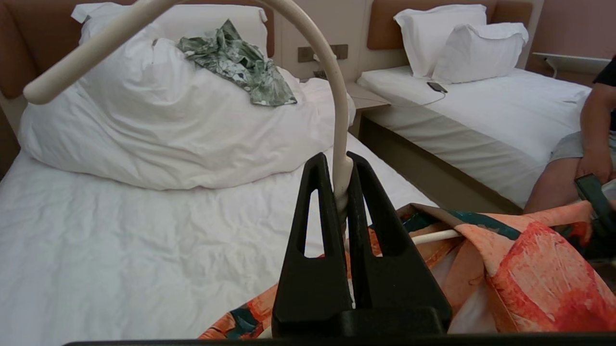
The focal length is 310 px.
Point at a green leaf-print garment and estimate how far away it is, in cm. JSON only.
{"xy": [240, 63], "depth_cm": 95.2}
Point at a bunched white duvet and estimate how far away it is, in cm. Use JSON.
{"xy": [169, 130], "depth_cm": 88.1}
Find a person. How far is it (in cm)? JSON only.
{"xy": [586, 144], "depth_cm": 109.5}
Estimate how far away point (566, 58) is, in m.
2.134
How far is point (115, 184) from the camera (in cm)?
92.9
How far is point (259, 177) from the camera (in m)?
0.968
